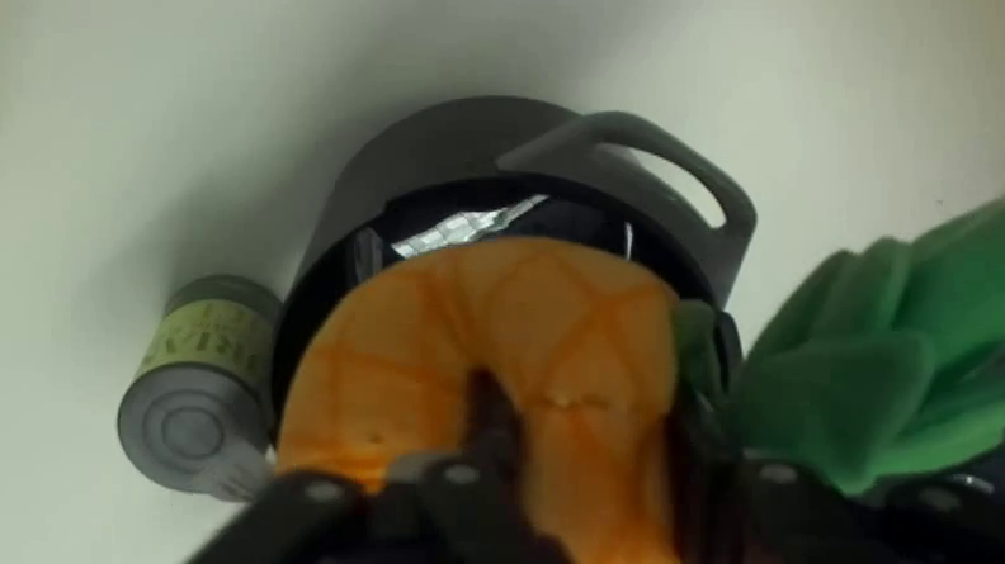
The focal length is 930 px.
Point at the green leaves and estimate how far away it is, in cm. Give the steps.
Pixel: (929, 336)
Edge pixels: (897, 240), (970, 457)
Apparent span = √((970 − 897)² + (457 − 240)²) = 229 px
Real span ≈ 3.5 cm
Depth = focal length × real span / apparent span = 930 × 3.5 / 229 = 14.2 cm
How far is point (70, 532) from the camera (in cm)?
36.5
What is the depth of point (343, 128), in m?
0.292
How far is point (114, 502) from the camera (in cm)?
35.8
